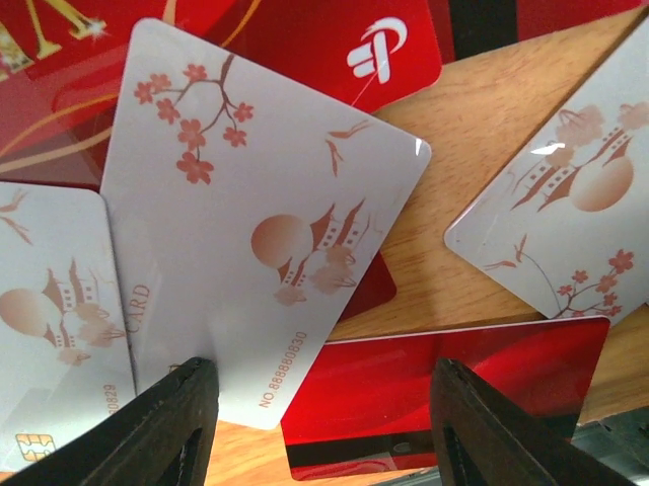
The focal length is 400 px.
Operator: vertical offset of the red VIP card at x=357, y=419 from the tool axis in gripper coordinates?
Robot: Down: 21 mm.
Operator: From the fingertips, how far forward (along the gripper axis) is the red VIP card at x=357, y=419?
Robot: 6 mm.
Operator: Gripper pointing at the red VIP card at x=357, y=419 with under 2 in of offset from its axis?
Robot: Yes.
